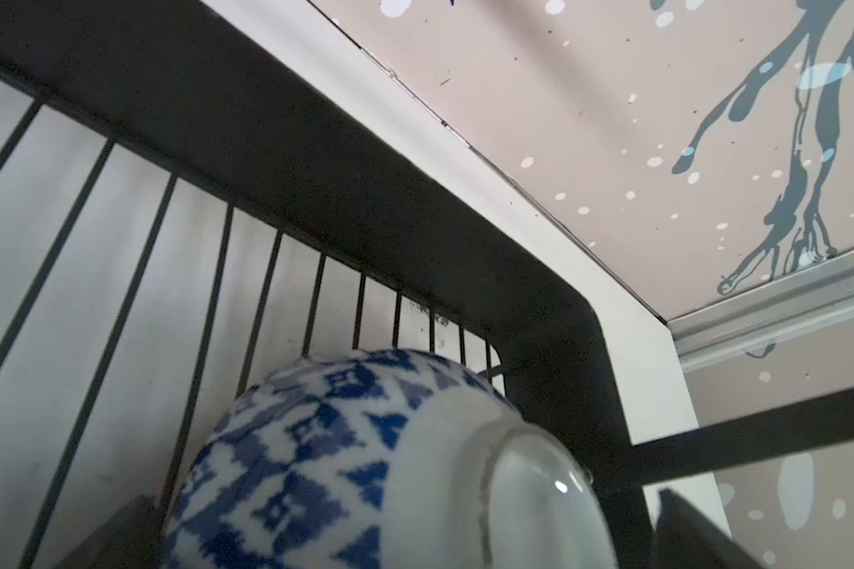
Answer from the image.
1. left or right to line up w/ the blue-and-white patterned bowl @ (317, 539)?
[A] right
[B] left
B
